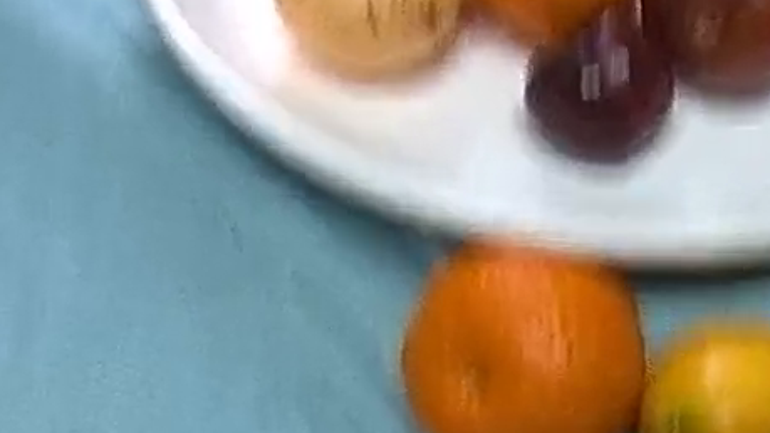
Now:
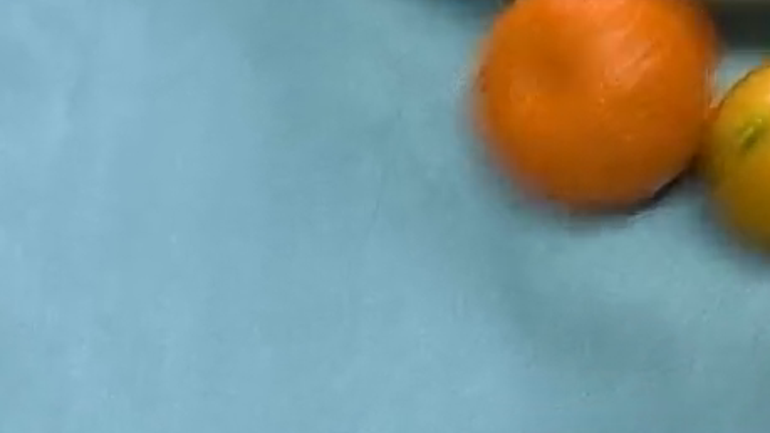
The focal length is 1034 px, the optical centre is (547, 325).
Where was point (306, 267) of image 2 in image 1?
out of view
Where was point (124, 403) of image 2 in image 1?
out of view
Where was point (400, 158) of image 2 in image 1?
[333, 415]
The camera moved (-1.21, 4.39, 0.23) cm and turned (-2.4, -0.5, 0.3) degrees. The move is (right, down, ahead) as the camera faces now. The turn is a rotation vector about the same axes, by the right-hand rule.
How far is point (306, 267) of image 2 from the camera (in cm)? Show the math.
In image 1: out of view, so can't triangulate
Depth ≈ 19.8 cm
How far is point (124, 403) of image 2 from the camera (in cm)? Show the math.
In image 1: out of view, so can't triangulate
Depth ≈ 18.5 cm
